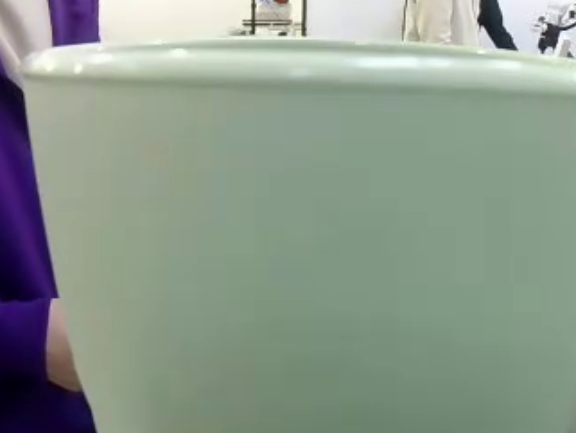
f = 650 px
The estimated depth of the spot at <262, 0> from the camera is 161.7 inches.
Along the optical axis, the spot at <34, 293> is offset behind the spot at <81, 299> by 21.2 inches.
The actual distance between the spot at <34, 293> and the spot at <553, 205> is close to 24.3 inches.
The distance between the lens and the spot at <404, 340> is 2.4 inches.
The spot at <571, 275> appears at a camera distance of 2.5 inches.
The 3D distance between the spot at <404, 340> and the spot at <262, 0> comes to 169.0 inches.
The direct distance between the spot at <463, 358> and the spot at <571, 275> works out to 0.6 inches.
